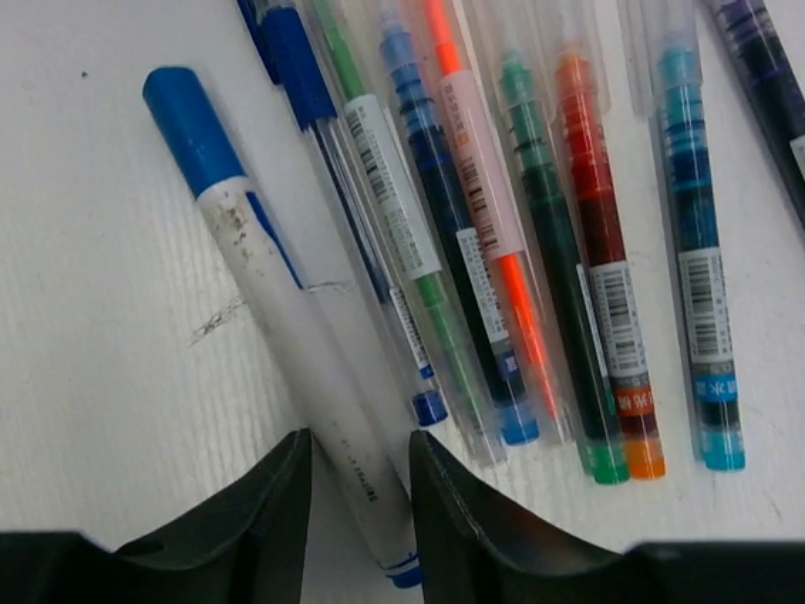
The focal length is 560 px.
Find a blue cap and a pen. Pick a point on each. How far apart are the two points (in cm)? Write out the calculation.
Blue cap: at (177, 100), depth ≈ 13.8 cm
Pen: at (293, 327), depth ≈ 14.2 cm
Offset across the image ≈ 6.3 cm
Depth offset = 14.2 − 13.8 = 0.4 cm
Straight-line distance = √(offset across the image² + depth offset²) = √(6.3² + 0.4²) = 6.3 cm
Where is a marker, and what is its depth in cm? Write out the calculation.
Location: (404, 235)
Edge pixels: (377, 241), (427, 223)
Span in pixels = √((427 − 377)² + (241 − 223)²) = 53 px
Real span ≈ 1.4 cm
Distance from the camera = focal length × real span ÷ span in pixels = 560 × 1.4 ÷ 53 = 14.8 cm
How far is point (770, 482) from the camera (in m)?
0.154
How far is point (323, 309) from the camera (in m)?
0.150
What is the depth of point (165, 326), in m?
0.150
